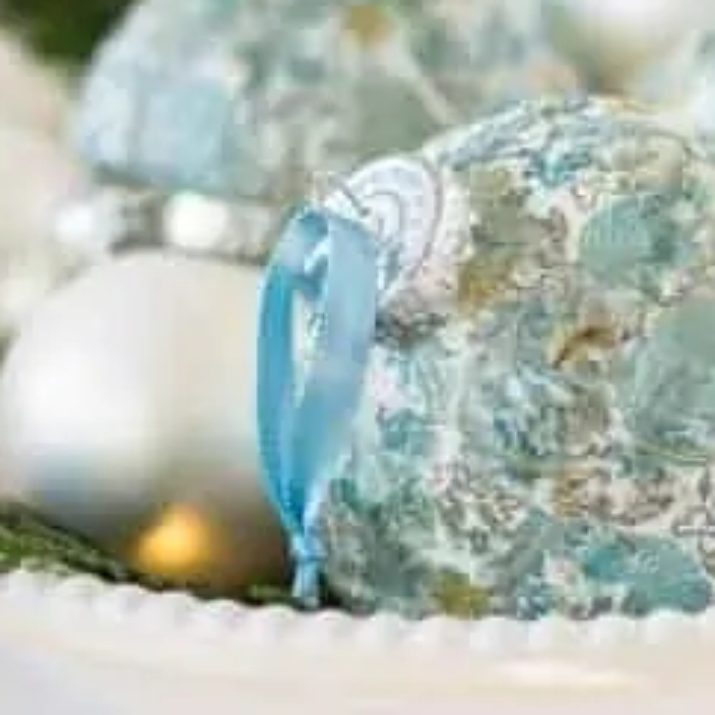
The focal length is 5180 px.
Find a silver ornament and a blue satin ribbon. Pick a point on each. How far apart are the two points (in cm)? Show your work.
Silver ornament: at (143, 421), depth: about 71.6 cm
Blue satin ribbon: at (311, 370), depth: about 68.4 cm
Difference in the image plane: about 2.6 cm
Depth difference = 71.6 - 68.4 = 3.2 cm
Total distance = sqrt(difference in the image plane^2 + depth difference^2) = sqrt(2.6^2 + 3.2^2) = 4.1 cm
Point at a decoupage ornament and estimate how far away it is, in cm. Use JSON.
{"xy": [577, 379], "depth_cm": 68.3}
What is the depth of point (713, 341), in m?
0.686
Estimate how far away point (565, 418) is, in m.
0.682
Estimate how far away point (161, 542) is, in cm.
72.1
